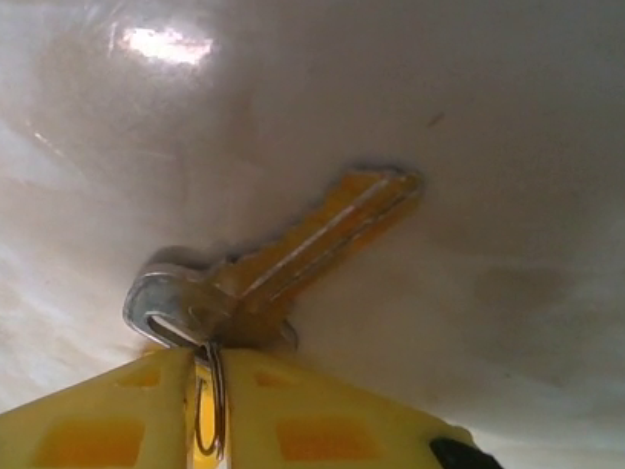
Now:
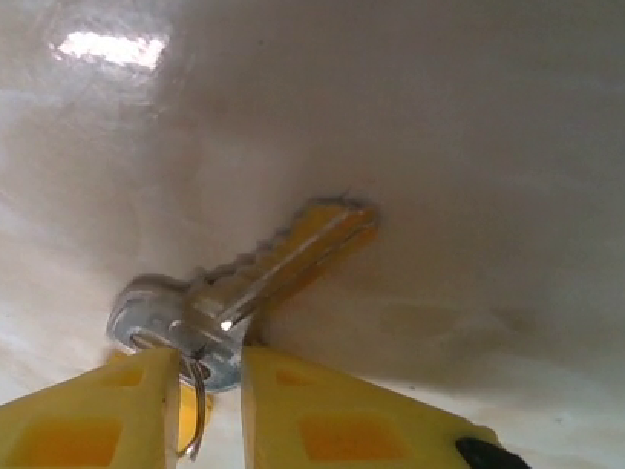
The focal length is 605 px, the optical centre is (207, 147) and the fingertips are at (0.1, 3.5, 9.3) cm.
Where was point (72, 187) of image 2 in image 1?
[113, 126]
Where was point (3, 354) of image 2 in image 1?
[42, 327]
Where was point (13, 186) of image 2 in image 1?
[48, 126]
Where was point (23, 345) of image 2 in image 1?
[63, 317]
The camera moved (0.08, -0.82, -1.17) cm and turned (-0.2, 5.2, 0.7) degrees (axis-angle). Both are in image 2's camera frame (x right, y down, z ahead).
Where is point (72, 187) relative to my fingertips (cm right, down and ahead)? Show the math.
Same point in image 1: (113, 126)
Lens distortion: small
Corrected for the turn = (113, 126) rotated by (0.2, -5.2, -0.7) degrees = (56, 125)
Parallax in y = 125 - 187 = -62 px
Pixels from centre = 125 - 147 = -22 px
Depth = (focal length * move down - pixels from centre * move ahead) / parallax = (605 * (-0.82) - (-22) * (-1.17)) / (-62) = (-496.1 - 25.74) / (-62) = -521.84 / (-62) = 8.4 cm
Right of the camera = (x - centre x) * depth / focal length = (72 - 207) * 8.4 / 605 = -1.9 cm
Down from the camera = (y - centre y) * depth / focal length = (187 - 147) * 8.4 / 605 = 0.6 cm
Offset = (right, down, depth) - fingertips = (-1.9, 0.6, 8.4) - (0.1, 3.5, 9.3) = (-2.0, -2.9, -0.9) cm
Between the fingers? no
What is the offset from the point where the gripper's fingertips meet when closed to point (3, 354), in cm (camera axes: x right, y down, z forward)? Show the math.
Same point in image 1: (42, 327)
Lens distortion: small
Corrected for the turn = (42, 327) rotated by (0.2, -5.2, -0.7) degrees = (-16, 332)
Parallax in y = 332 - 354 = -22 px
Pixels from centre = 332 - 147 = 185 px
Depth = (focal length * move down - pixels from centre * move ahead) / parallax = (605 * (-0.82) - 185 * (-1.17)) / (-22) = (-496.1 - (-216.45)) / (-22) = -279.65 / (-22) = 12.7 cm
Right of the camera = (x - centre x) * depth / focal length = (3 - 207) * 12.7 / 605 = -4.3 cm
Down from the camera = (y - centre y) * depth / focal length = (354 - 147) * 12.7 / 605 = 4.3 cm
Offset = (right, down, depth) - fingertips = (-4.3, 4.3, 12.7) - (0.1, 3.5, 9.3) = (-4.4, 0.8, 3.4) cm
Between the fingers? no
